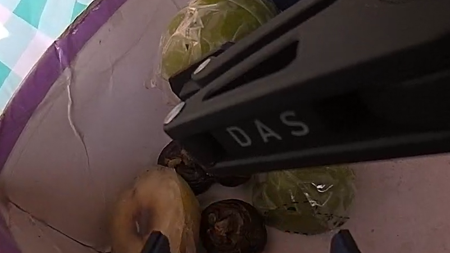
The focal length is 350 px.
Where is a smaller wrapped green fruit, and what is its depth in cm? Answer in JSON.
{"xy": [304, 200], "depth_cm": 17.3}
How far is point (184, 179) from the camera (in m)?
0.200
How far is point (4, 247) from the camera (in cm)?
9.5
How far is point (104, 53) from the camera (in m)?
0.169
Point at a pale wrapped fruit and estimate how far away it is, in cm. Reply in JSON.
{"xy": [152, 217], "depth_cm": 17.5}
